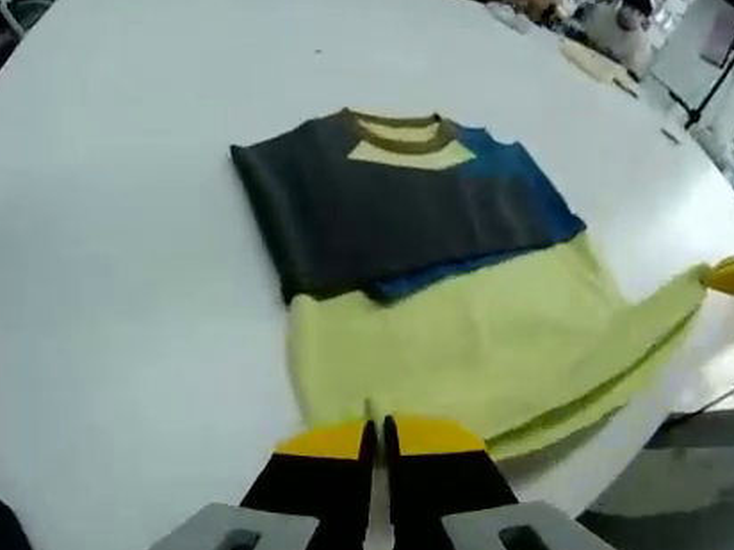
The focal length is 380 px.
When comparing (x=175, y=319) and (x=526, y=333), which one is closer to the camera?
(x=175, y=319)

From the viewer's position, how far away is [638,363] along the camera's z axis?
248mm

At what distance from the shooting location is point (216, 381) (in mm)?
207

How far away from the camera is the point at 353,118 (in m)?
0.37

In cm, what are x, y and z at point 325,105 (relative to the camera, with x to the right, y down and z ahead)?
(-4.7, -18.2, 37.9)

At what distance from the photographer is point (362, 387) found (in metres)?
0.23

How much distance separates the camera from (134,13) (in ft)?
1.33

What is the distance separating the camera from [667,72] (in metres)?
2.92

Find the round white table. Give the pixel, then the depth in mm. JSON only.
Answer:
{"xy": [86, 178], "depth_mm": 245}

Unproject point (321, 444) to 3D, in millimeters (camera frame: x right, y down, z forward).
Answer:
(-12, 45, 93)

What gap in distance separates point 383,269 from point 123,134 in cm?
26.8

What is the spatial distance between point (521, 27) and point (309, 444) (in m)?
1.23

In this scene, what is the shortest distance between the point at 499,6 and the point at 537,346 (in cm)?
115.0

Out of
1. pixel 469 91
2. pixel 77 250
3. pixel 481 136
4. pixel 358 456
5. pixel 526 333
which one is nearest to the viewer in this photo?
pixel 358 456

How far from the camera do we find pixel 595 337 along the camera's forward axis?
30.8 cm

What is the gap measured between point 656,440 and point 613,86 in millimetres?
1227

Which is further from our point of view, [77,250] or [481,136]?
[481,136]

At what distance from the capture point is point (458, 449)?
0.09 meters
